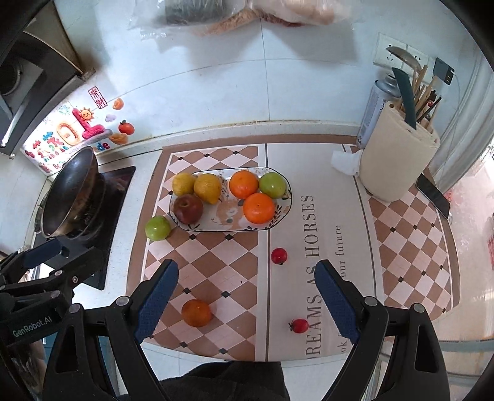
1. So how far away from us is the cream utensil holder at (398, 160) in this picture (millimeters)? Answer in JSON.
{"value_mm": 279}
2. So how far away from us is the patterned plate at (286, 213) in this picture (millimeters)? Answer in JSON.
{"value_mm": 376}
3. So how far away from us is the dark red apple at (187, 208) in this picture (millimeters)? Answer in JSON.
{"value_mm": 373}
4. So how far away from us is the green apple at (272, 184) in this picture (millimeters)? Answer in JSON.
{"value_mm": 380}
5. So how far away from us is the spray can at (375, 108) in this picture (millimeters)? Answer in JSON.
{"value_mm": 326}
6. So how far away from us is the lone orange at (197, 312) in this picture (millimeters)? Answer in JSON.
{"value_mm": 291}
